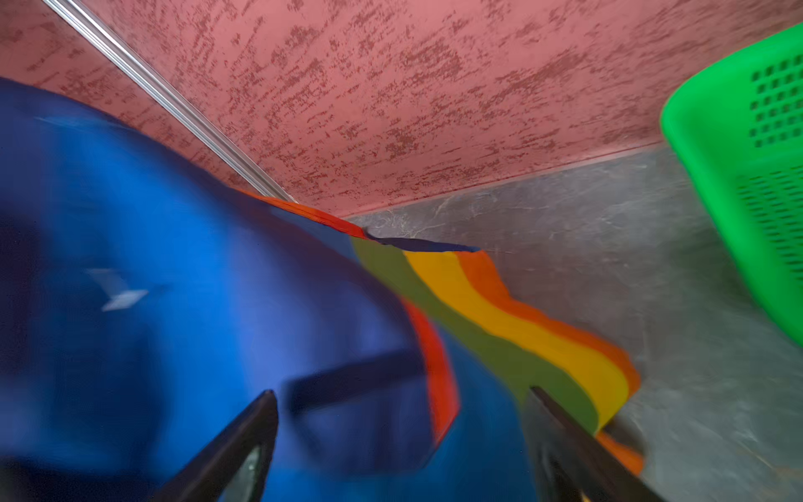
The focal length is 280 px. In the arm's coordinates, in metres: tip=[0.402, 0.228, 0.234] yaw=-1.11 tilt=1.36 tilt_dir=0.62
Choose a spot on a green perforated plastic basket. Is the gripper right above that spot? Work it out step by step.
Green perforated plastic basket: at (720, 117)
Spot straight below the gripper: (563, 501)
Error right in the picture ≈ 0.236 m
Error up in the picture ≈ 0.206 m
Picture right, in the arm's axes = (cos(yaw), sin(yaw)) = (cos(-1.11), sin(-1.11)) = (0.445, -0.896)
Picture up, in the arm's axes = (-sin(yaw), cos(yaw)) = (0.896, 0.445)
Move = error right * picture right + error up * picture up = 0.236 * (0.445, -0.896) + 0.206 * (0.896, 0.445) = (0.290, -0.120) m
New position = tip + move = (0.402, 0.228) + (0.290, -0.120) = (0.692, 0.108) m
Length of the move = sqrt(0.290^2 + (-0.120)^2) = 0.314 m
Lined up (within 0.02 m)? 0.314 >= 0.02, so no
